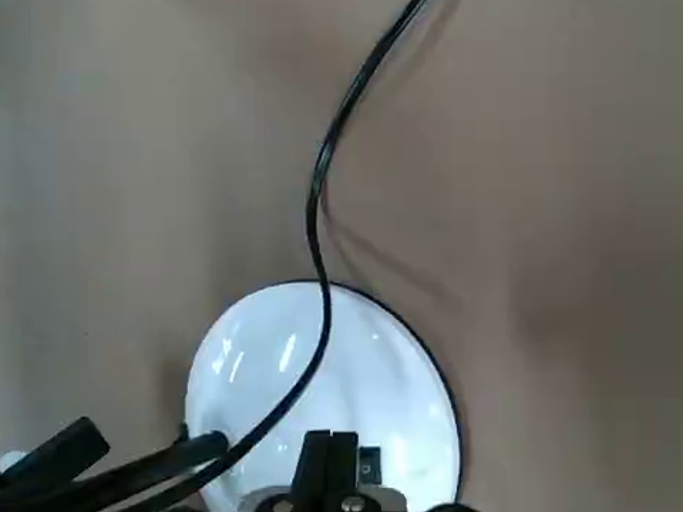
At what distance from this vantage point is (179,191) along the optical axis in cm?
29.6

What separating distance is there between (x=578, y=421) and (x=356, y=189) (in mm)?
130

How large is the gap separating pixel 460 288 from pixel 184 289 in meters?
0.150

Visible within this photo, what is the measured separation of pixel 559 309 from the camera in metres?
0.203

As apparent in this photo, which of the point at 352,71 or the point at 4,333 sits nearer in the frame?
the point at 352,71

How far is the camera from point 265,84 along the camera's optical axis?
0.881 feet

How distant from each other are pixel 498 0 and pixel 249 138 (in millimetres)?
129

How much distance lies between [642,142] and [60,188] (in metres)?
0.318

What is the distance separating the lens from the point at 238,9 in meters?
0.276

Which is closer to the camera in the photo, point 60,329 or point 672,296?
point 672,296

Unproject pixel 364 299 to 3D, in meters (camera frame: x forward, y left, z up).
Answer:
(0.236, -0.010, -0.019)

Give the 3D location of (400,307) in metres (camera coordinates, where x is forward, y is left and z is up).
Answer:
(0.235, -0.025, -0.022)

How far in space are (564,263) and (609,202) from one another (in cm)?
2.7

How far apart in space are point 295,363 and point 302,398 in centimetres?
1.6

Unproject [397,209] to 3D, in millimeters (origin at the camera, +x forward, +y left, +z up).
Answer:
(235, -24, 20)

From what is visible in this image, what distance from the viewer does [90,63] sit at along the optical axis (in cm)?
33.0

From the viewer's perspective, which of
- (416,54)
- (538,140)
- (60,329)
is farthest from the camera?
(60,329)

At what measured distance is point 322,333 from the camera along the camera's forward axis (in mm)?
234

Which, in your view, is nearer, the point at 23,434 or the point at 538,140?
the point at 538,140

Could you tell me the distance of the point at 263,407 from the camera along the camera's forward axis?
251mm

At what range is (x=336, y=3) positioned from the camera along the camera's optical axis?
0.818 ft

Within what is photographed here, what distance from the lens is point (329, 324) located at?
0.769 feet

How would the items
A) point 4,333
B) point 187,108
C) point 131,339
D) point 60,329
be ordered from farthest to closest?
point 4,333, point 60,329, point 131,339, point 187,108
